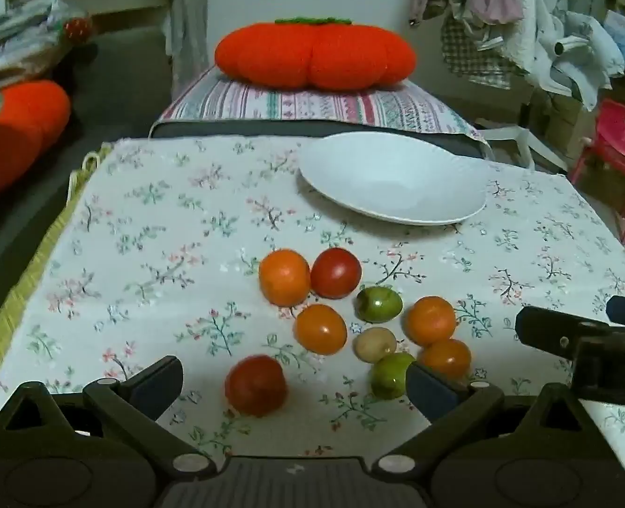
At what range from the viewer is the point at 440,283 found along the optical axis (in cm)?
29.6

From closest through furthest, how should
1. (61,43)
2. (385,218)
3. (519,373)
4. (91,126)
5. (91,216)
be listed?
(519,373) → (385,218) → (91,216) → (61,43) → (91,126)

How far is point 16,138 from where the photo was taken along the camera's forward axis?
281mm

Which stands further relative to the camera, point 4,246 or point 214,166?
point 214,166

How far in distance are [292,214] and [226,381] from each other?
0.684 feet

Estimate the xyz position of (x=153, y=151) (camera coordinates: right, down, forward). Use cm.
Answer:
(-21.0, -14.1, 42.1)

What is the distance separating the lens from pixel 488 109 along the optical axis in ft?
6.039

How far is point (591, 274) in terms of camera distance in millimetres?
330

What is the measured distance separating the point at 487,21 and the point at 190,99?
94.2 cm

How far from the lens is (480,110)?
1.853 m

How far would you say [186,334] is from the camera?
0.240 meters

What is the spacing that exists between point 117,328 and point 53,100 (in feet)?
1.240

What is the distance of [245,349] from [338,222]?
0.169m

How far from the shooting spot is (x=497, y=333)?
25.5 cm

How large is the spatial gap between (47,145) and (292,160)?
0.345 meters

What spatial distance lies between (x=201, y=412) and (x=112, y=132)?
1.601 ft

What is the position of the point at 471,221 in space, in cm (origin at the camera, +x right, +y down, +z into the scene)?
(18.8, -4.1, 38.4)

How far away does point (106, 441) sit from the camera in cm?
5.6

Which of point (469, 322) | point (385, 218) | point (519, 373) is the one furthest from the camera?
point (385, 218)

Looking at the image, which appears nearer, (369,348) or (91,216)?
(369,348)

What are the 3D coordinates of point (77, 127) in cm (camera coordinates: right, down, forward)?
(-39.8, -22.7, 47.5)

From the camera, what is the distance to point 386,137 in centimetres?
45.0

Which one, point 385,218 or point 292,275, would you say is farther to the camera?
point 385,218
